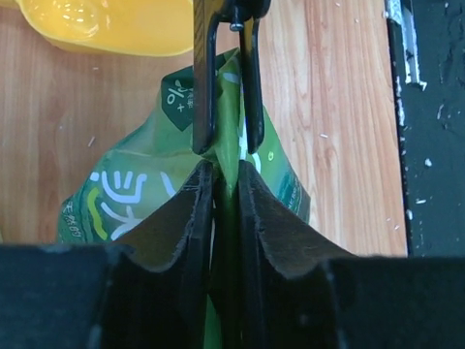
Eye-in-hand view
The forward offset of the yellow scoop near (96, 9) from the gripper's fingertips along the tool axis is 16.4 cm.
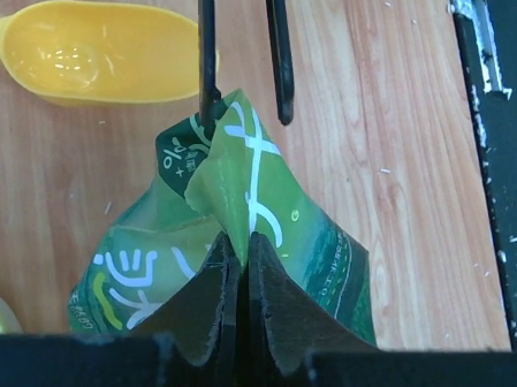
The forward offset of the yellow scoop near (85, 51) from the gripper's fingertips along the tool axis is 16.6 cm.
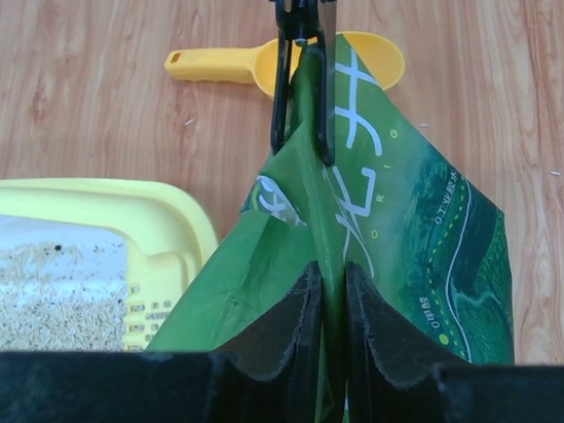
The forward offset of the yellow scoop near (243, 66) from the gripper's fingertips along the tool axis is 23.5 cm.
